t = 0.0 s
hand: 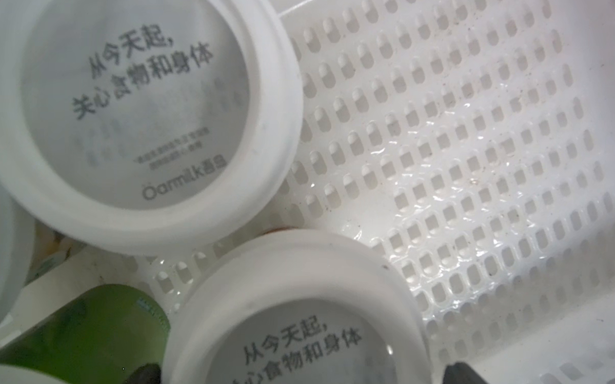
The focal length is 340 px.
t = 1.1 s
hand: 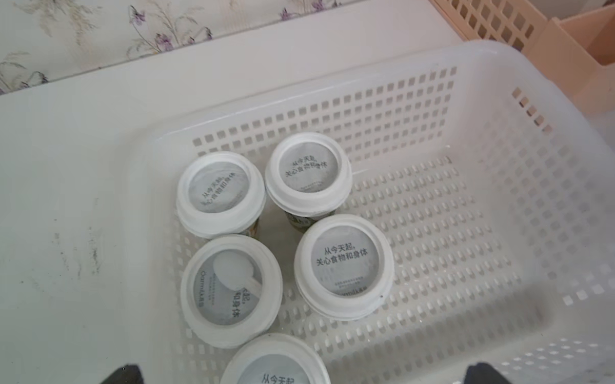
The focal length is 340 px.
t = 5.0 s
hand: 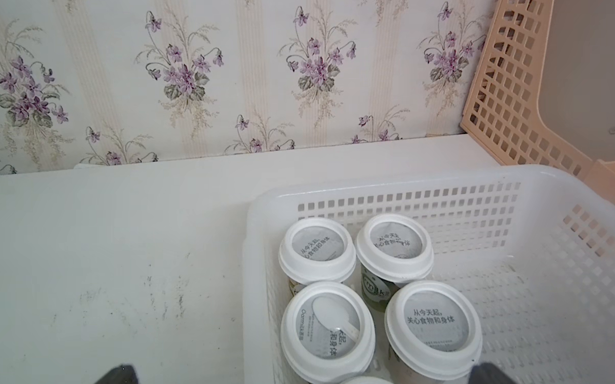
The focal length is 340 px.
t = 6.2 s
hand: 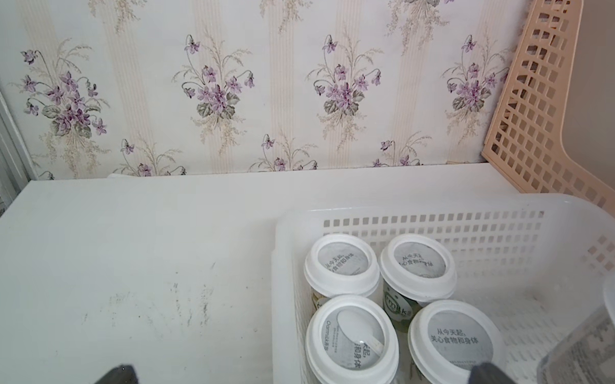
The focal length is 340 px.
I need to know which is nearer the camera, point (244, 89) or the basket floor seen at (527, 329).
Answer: the basket floor seen at (527, 329)
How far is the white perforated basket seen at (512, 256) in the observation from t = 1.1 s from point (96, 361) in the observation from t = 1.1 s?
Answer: about 0.383 metres
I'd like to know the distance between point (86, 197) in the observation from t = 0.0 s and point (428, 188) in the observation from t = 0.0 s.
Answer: about 0.140 metres
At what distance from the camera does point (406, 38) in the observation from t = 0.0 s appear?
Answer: about 0.156 metres
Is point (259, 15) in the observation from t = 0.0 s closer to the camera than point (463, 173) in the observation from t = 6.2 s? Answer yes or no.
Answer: yes
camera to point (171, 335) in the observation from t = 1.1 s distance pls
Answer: about 0.219 metres
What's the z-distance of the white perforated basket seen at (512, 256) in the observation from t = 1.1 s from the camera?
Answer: about 0.327 metres
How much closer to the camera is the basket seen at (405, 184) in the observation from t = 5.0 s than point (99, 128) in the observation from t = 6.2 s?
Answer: 0.192 metres
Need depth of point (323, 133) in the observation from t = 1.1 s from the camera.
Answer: about 0.319 metres
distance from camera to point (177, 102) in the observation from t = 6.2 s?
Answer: about 0.549 metres
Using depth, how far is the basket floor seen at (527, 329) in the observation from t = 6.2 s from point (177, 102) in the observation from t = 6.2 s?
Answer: about 0.547 metres
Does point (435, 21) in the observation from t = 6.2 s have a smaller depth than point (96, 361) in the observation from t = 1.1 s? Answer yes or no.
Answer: no
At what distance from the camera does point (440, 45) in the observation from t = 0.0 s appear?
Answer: about 0.159 metres
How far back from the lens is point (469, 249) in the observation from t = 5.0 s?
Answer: about 0.400 metres
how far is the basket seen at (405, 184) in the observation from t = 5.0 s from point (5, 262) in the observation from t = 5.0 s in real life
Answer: about 0.464 metres
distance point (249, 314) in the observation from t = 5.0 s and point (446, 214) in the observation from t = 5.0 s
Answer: about 0.239 metres
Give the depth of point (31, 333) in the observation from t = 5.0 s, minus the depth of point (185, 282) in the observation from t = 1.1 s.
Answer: 0.107 metres
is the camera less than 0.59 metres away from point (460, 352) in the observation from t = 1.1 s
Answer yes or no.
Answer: yes
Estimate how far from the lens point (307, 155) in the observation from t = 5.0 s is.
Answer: about 0.570 metres
